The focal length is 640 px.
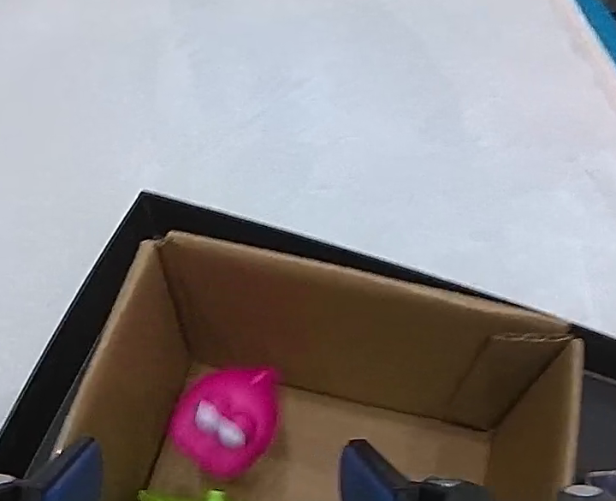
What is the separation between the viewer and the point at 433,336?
0.715ft

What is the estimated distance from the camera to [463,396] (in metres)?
0.25

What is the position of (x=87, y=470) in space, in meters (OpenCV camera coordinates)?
(-0.041, 0.041, 0.109)

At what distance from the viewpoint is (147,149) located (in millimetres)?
362

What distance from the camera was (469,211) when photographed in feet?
1.15

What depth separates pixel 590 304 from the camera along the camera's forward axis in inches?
12.81

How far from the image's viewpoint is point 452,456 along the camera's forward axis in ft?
0.87

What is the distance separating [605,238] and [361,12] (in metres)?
0.23

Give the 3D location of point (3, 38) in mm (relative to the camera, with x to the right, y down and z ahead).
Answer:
(-217, -160, 412)

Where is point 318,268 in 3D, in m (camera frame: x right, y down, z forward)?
(0.004, 0.006, 0.209)

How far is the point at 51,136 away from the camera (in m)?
0.36

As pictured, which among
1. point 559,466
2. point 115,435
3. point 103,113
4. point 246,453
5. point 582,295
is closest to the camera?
point 559,466

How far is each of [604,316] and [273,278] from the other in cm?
20.8

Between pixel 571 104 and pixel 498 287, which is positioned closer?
pixel 498 287

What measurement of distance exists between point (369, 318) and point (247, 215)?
0.14 m

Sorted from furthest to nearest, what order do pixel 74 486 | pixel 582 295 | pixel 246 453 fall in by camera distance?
pixel 582 295
pixel 246 453
pixel 74 486

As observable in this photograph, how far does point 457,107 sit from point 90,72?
0.783 feet

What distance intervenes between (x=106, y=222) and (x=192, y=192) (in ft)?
0.16

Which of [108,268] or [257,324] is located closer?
[257,324]

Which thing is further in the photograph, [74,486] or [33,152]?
[33,152]

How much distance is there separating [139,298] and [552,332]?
13.9 cm

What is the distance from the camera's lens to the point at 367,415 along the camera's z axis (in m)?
0.27

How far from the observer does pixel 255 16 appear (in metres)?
0.43
